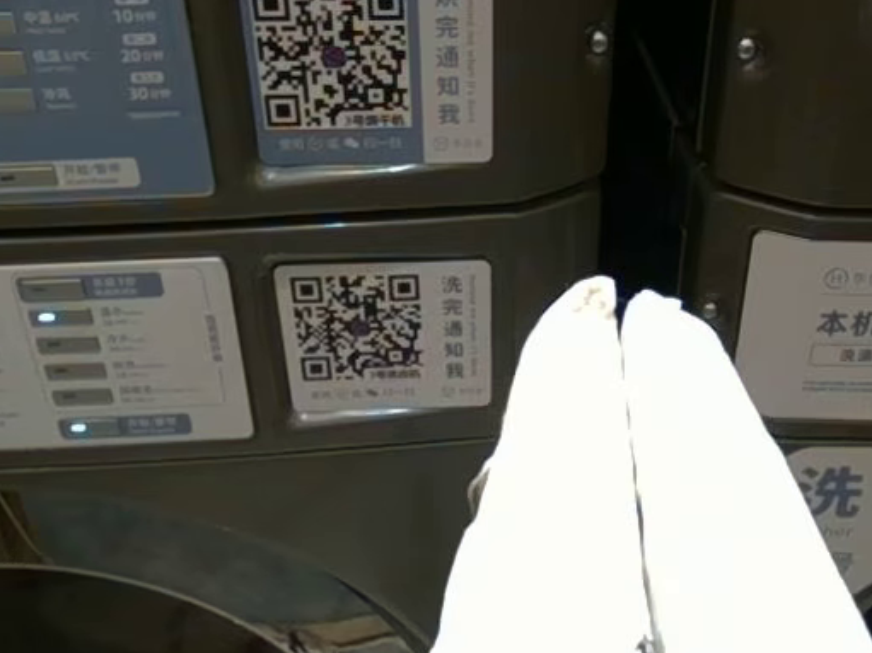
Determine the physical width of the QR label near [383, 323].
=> 10.0 centimeters
